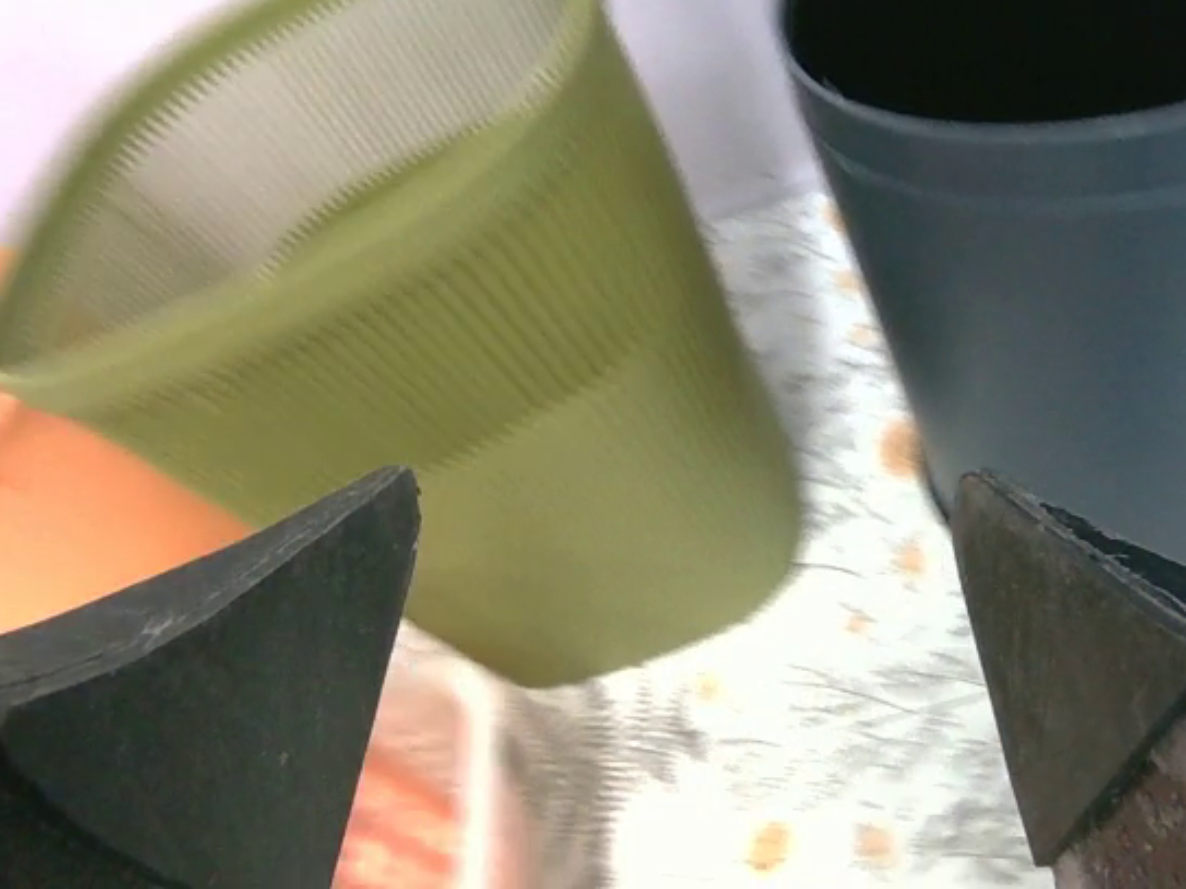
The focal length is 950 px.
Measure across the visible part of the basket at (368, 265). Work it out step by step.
Real size: about 20.5 cm
Edges: (123, 444), (691, 219)
Size in pixels = sqrt((691 - 123)^2 + (444 - 219)^2) = 611 px
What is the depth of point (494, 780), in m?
0.356
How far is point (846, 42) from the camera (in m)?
0.360
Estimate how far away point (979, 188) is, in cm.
25.5
